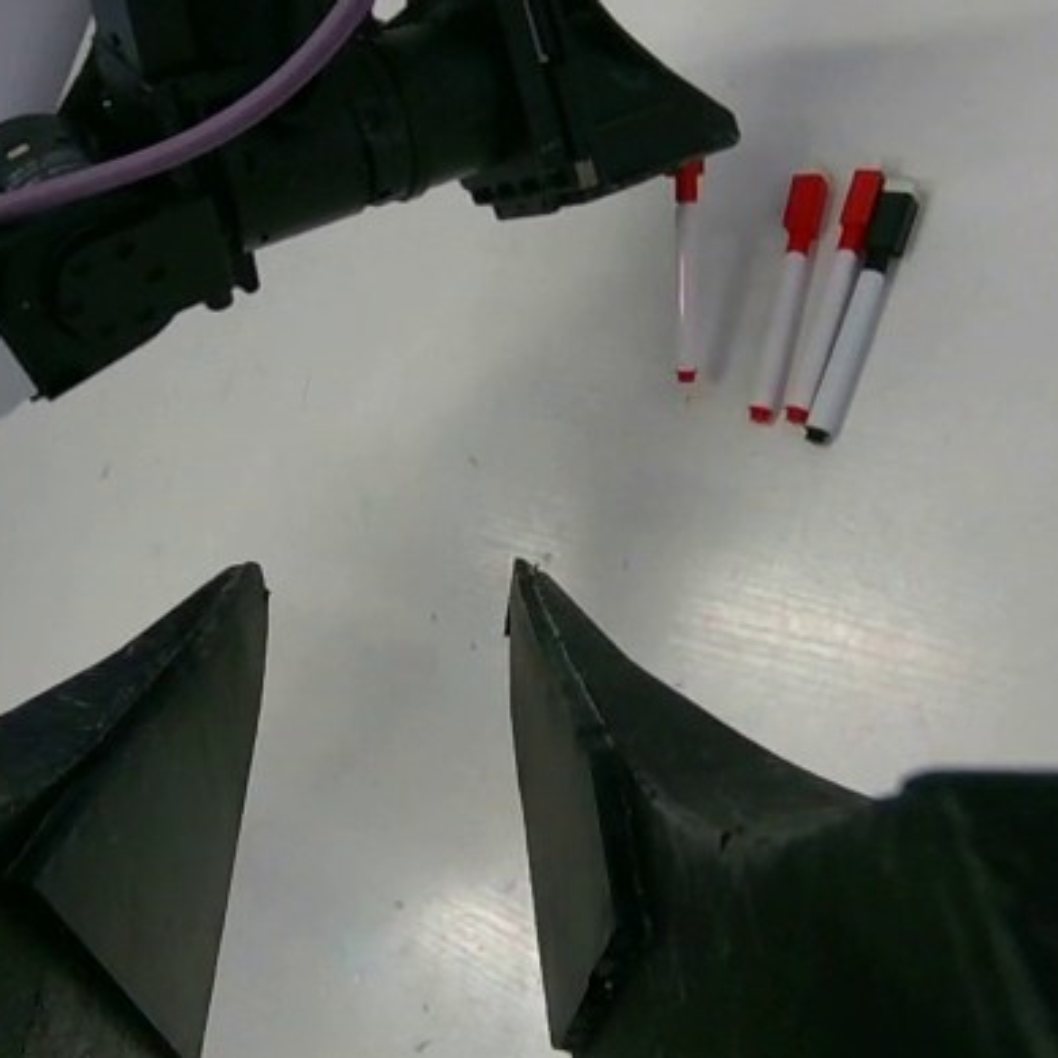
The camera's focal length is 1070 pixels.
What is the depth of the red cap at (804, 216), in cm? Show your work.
True span: about 3.3 cm
Edges: (798, 250), (813, 173)
Span in pixels = sqrt((813 - 798)^2 + (250 - 173)^2) = 78 px
Depth = focal length * true span / span in pixels = 1070 * 3.3 / 78 = 45.3 cm
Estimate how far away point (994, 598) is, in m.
0.369
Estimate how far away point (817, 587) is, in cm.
40.5
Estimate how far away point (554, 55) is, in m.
0.363
